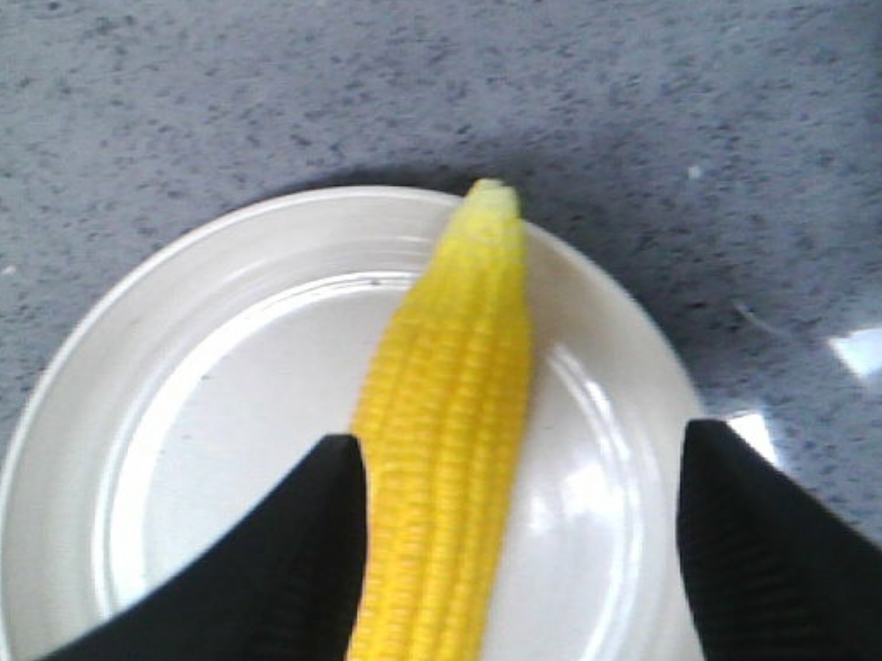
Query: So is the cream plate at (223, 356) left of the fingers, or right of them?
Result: left
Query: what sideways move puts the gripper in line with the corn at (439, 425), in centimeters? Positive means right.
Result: -1.8
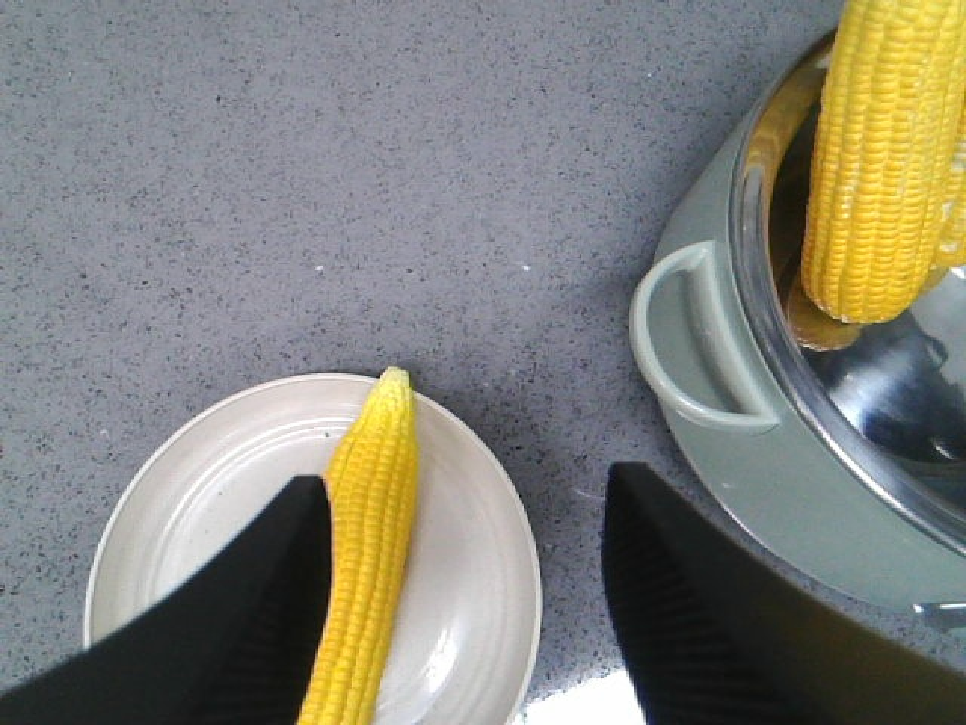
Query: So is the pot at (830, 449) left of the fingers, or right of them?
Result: right
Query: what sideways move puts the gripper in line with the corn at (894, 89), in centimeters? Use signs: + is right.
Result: 15.3
